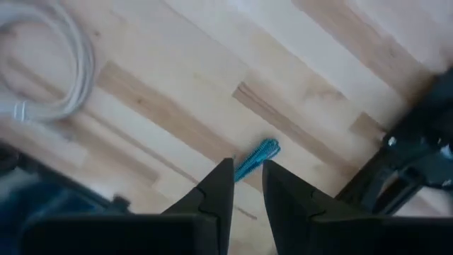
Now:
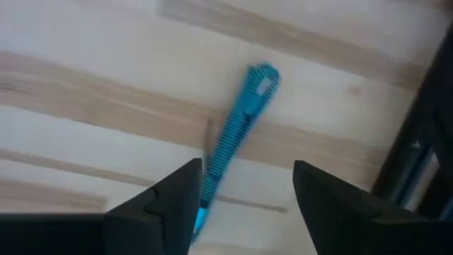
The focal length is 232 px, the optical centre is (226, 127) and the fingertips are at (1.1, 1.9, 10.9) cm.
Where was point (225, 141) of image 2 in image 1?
[240, 170]
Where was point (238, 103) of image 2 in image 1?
[253, 152]
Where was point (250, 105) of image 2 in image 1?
[259, 157]
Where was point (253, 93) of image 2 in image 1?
[263, 151]
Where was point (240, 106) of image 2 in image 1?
[254, 156]
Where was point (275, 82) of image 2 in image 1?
[277, 152]
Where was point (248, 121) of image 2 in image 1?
[255, 164]
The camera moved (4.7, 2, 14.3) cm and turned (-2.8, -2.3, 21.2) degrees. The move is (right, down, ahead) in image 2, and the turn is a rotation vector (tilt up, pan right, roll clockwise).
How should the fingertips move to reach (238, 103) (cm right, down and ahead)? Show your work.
Match in image 1: (253, 152)
Lens distortion: small
Without the rotation = (253, 152) rotated by (2.8, 2.3, -21.2) degrees = (267, 128)
Disparity in x = 267 - 238 = 29 px
Pixels from centre = 267 - 226 = 41 px
Depth = (focal length * move right - pixels from centre * move ahead) / disparity = (232 * 4.7 - 41 * 14.3) / 29 = (1090.4 - 586.3) / 29 = 504.1 / 29 = 17.4 cm
Right of the camera = (x - centre x) * depth / focal length = (238 - 226) * 17.4 / 232 = 0.9 cm
Down from the camera = (y - centre y) * depth / focal length = (103 - 127) * 17.4 / 232 = -1.8 cm
Offset = (right, down, depth) - fingertips = (0.9, -1.8, 17.4) - (1.1, 1.9, 10.9) = (-0.2, -3.7, 6.5) cm
Would closing now pinch that exact spot? no
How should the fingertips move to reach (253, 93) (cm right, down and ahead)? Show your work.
Match in image 1: (263, 151)
Lens distortion: small
Without the rotation = (263, 151) rotated by (2.8, 2.3, -21.2) degrees = (276, 123)
Disparity in y = 123 - 93 = 30 px
Pixels from centre = 123 - 127 = -4 px
Depth = (focal length * move down - pixels from centre * move ahead) / disparity = (232 * 2 - (-4) * 14.3) / 30 = (464 - (-57.2)) / 30 = 521.2 / 30 = 17.4 cm
Right of the camera = (x - centre x) * depth / focal length = (253 - 226) * 17.4 / 232 = 2.0 cm
Down from the camera = (y - centre y) * depth / focal length = (93 - 127) * 17.4 / 232 = -2.5 cm
Offset = (right, down, depth) - fingertips = (2.0, -2.5, 17.4) - (1.1, 1.9, 10.9) = (0.9, -4.4, 6.5) cm
Would closing now pinch that exact spot? no
